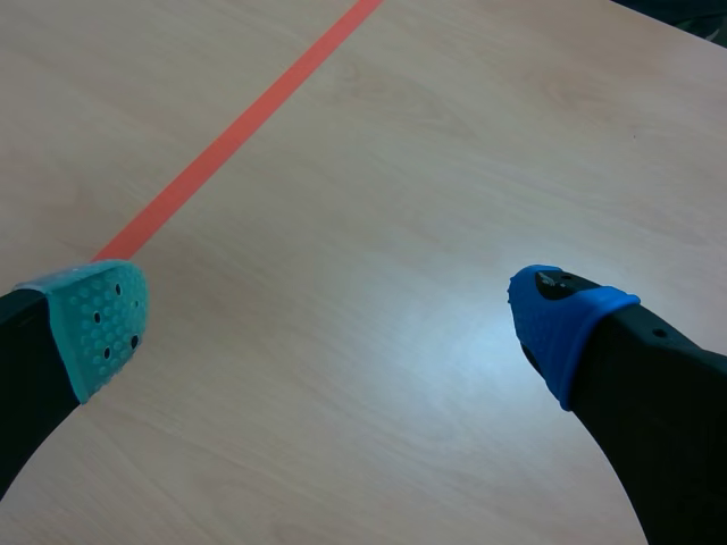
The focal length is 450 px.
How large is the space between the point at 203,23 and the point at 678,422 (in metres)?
0.477

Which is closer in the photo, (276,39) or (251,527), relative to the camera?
(251,527)

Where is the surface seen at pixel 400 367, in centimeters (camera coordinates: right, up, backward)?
(1.9, -6.2, -28.7)

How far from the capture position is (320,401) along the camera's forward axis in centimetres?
27.2

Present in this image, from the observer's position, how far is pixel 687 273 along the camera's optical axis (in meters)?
0.346

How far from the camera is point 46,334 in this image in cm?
8.0

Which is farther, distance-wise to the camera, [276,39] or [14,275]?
[276,39]

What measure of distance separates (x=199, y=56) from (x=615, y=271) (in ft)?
1.297

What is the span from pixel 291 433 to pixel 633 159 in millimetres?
370

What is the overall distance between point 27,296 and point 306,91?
13.76 inches

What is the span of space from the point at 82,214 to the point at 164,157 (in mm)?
72

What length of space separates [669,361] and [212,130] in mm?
361

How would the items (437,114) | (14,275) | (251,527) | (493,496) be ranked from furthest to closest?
(437,114), (14,275), (493,496), (251,527)

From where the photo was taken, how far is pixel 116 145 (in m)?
0.339

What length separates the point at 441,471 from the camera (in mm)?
261

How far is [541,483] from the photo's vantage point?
26.4cm

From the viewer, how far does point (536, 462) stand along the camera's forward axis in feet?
0.883

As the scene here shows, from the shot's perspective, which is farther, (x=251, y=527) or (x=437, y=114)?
(x=437, y=114)

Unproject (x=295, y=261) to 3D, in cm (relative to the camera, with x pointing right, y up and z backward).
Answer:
(-5.2, 0.6, -31.3)

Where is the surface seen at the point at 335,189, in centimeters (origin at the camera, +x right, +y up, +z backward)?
(-2.7, 6.3, -34.5)

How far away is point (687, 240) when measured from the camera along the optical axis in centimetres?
36.0

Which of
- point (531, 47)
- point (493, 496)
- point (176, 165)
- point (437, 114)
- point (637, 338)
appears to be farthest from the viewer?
point (531, 47)

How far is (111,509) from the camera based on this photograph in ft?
0.767
